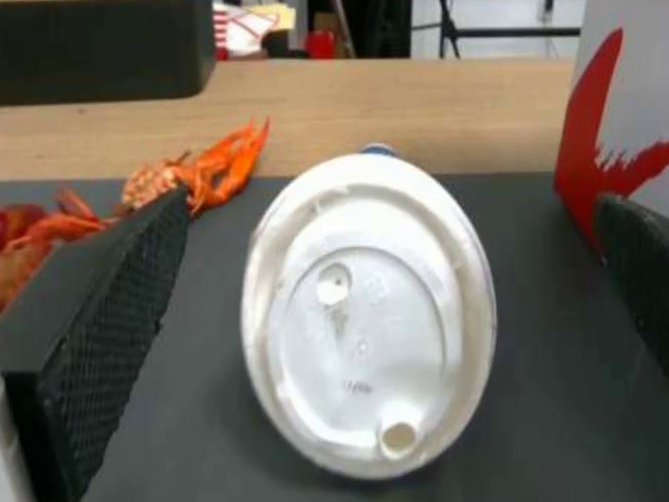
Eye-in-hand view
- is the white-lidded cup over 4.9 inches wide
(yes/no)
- No
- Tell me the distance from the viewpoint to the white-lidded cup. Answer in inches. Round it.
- Approx. 6 inches
